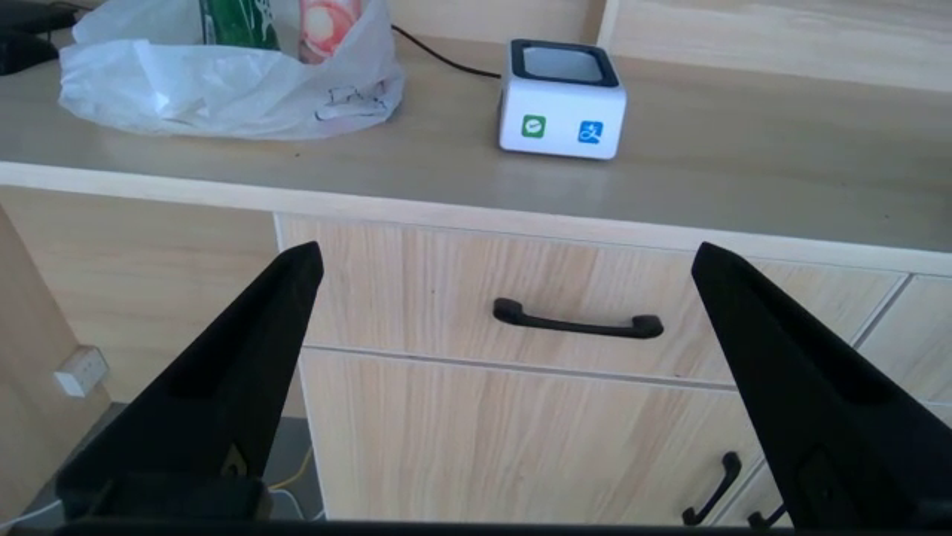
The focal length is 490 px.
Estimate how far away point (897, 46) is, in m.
0.701
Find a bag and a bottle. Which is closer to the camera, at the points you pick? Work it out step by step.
Bag: pixel (150, 82), depth ≈ 28.1 cm
Bottle: pixel (235, 32), depth ≈ 42.2 cm
Comparison: 28.1 < 42.2
Closer: bag
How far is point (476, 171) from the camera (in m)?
0.357
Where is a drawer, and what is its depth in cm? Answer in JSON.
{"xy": [414, 277], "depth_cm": 35.6}
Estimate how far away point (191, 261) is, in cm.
95.1
